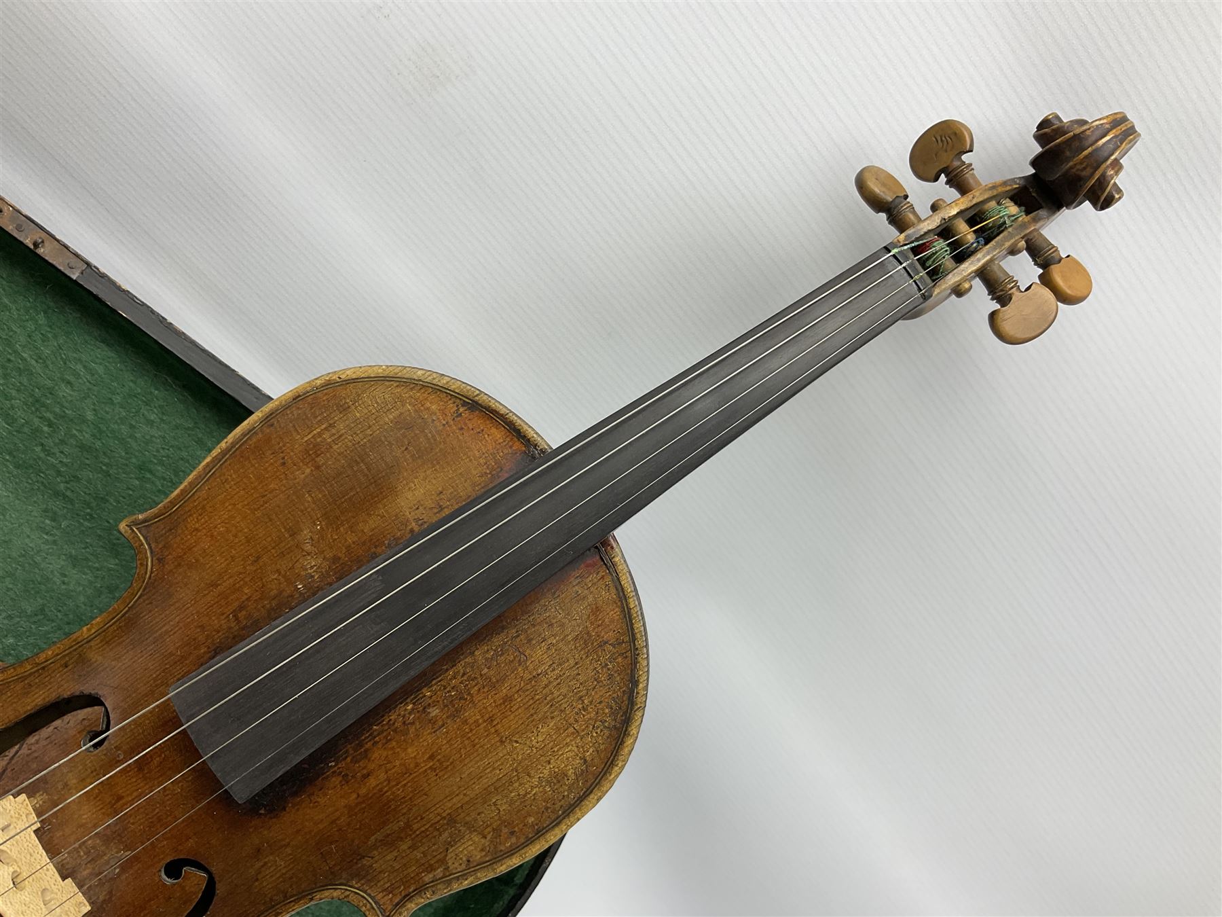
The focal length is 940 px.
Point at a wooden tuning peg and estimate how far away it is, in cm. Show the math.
Pixel: (950, 162)
Endpoints: (925, 130), (1020, 250)
Apparent size = sqrt((1020 - 925)^2 + (250 - 130)^2) = 153 px
Actual size ≈ 5.1 cm
Depth = focal length * actual size / apparent size = 940 * 5.1 / 153 = 31.3 cm
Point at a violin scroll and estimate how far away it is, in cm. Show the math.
Pixel: (1003, 215)
Endpoints: (898, 247), (1138, 137)
Apparent size = sqrt((1138 - 898)^2 + (247 - 137)^2) = 264 px
Actual size ≈ 8.7 cm
Depth = focal length * actual size / apparent size = 940 * 8.7 / 264 = 31.0 cm
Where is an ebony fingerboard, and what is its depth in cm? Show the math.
Pixel: (512, 537)
Endpoints: (201, 751), (916, 268)
Apparent size = sqrt((916 - 201)^2 + (751 - 268)^2) = 863 px
Actual size ≈ 25.7 cm
Depth = focal length * actual size / apparent size = 940 * 25.7 / 863 = 28.0 cm
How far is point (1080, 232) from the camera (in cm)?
36.2
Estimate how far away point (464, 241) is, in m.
0.389
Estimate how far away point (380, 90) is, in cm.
37.2
